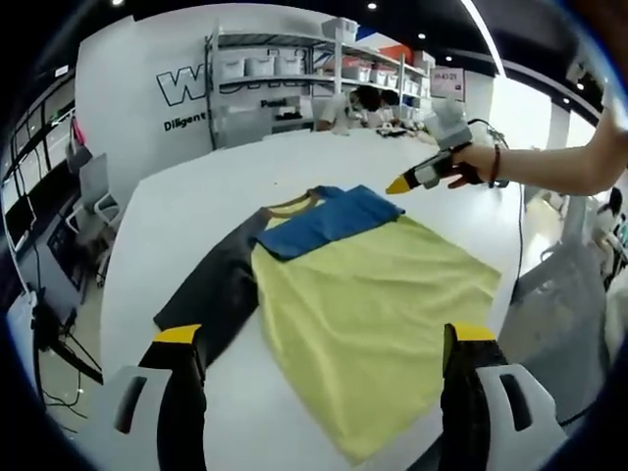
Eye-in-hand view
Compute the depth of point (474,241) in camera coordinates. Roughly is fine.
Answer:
35 cm
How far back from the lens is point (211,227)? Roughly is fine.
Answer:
39 cm
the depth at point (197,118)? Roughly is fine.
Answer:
188 cm
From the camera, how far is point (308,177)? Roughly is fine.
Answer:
58 cm
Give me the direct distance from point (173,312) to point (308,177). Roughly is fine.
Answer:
48 cm
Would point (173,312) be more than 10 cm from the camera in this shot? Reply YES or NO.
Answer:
YES
